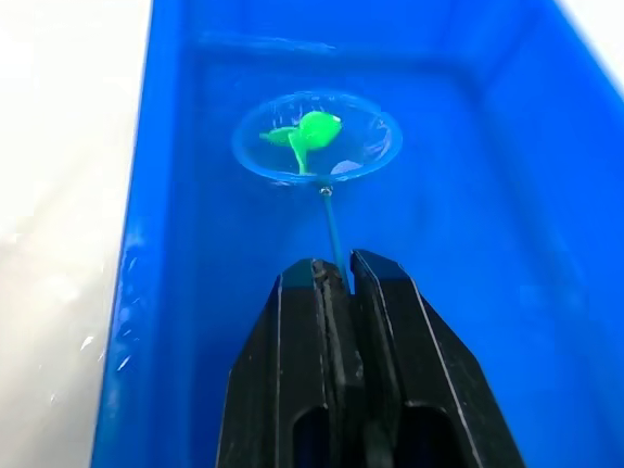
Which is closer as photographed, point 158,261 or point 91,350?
point 158,261

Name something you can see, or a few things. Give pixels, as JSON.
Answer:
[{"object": "net", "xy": [317, 138]}]

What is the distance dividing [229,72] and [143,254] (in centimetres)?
15.9

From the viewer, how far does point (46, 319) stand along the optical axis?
176 millimetres

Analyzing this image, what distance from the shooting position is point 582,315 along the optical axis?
0.190 meters

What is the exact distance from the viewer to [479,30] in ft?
0.809

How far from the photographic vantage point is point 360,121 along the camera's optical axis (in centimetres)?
19.5

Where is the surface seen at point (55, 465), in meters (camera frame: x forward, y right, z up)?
(0.151, -0.092, -0.083)

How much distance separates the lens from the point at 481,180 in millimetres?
228

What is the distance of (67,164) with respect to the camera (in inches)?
8.38

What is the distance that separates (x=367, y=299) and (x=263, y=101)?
0.593ft

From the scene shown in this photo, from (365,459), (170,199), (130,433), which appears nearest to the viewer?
(365,459)

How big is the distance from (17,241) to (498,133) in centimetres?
25.3

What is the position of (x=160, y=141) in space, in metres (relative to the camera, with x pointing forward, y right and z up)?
(0.130, -0.047, 0.028)

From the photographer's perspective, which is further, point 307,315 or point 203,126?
point 203,126

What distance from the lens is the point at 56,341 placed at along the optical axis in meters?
0.172

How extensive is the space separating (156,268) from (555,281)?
0.589 ft

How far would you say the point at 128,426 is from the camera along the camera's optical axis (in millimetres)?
89
